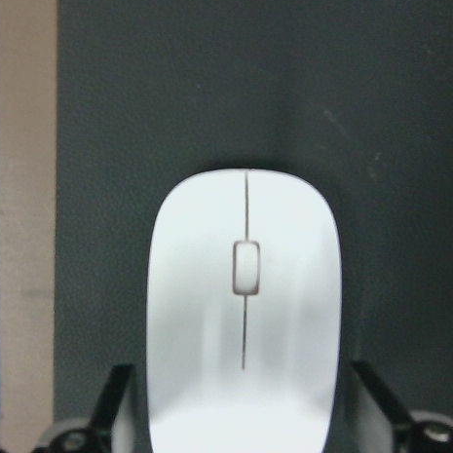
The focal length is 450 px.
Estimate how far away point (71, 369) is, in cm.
16.4
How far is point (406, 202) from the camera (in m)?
0.149
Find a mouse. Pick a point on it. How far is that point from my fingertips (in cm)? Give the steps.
Where the fingertips would meet: at (238, 382), depth: about 16.0 cm
Mouse: at (245, 272), depth: about 13.2 cm
Ahead = object depth - fingertip depth = 13.2 - 16.0 = -2.8 cm
Right of the fingertips: about 0.0 cm
Down from the fingertips: about -4.2 cm
Distance = sqrt(ahead^2 + right^2 + down^2) = sqrt((-2.8)^2 + 0.0^2 + (-4.2)^2) = 5.0 cm
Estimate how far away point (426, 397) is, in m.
0.166
